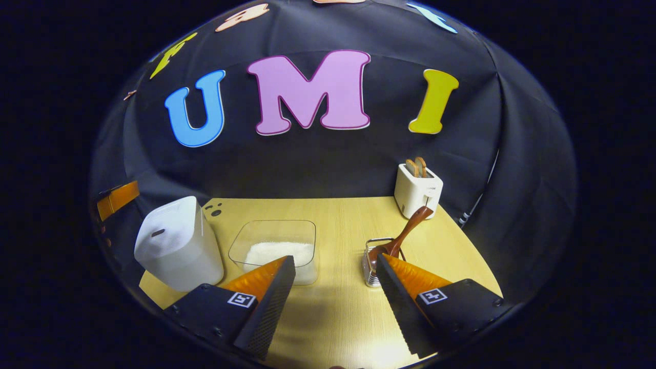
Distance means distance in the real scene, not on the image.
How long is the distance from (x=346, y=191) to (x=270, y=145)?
36.4 centimetres

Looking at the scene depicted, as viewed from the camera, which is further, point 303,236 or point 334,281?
point 303,236

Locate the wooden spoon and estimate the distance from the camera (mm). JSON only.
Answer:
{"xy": [405, 230], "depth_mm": 295}

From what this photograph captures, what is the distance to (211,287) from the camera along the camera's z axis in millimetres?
64

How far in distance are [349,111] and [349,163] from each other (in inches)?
8.69

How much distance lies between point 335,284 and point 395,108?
0.60 meters

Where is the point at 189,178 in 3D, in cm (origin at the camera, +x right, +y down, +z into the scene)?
(-64.6, -5.8, 56.1)

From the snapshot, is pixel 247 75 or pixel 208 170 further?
pixel 208 170

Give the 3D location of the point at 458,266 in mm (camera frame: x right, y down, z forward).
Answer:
(366, 250, 308)

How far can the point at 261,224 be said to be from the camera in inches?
16.94

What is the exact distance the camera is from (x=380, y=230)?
0.51 m

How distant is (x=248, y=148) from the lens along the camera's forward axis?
1.675 feet

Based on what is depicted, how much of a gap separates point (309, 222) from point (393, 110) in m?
0.47

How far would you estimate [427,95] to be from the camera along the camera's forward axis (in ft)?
1.33

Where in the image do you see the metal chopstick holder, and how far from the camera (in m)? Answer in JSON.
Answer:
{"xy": [370, 271], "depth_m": 0.284}

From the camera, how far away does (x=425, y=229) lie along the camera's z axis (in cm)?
48.5

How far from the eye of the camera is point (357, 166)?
0.61 metres

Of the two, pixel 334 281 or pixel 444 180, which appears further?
pixel 444 180

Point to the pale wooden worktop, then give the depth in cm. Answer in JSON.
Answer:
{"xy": [338, 307], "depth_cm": 26.7}

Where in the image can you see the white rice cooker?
[177,248]

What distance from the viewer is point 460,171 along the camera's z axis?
0.58m

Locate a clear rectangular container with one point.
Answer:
(274, 246)
